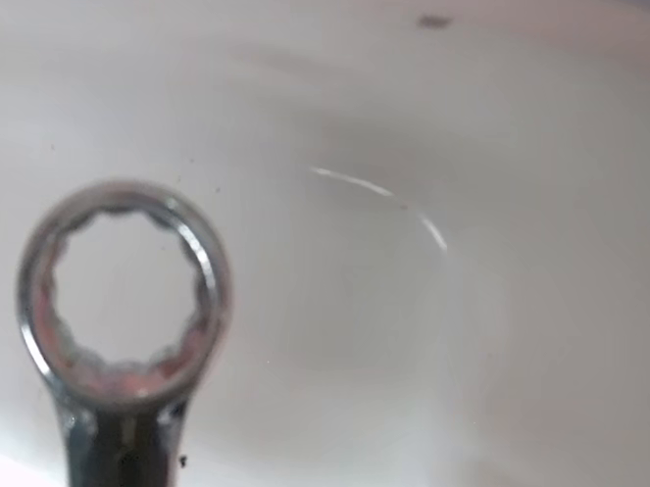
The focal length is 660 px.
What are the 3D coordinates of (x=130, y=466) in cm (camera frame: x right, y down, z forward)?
(-2.4, 2.6, 7.6)

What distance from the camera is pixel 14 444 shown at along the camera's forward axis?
0.132m

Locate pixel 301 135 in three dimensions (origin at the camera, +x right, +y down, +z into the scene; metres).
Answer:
(-0.007, -0.020, 0.146)

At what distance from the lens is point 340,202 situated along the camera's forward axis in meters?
0.152

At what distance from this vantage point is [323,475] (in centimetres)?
15.9

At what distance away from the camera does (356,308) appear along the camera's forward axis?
0.156m

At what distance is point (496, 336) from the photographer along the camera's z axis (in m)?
0.167

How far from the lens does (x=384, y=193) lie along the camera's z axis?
15.4cm

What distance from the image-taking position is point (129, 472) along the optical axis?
0.076 m

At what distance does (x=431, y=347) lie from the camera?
16.3cm

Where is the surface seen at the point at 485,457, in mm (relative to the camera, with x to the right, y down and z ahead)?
(37, 49, 170)

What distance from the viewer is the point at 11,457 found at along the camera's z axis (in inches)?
5.20
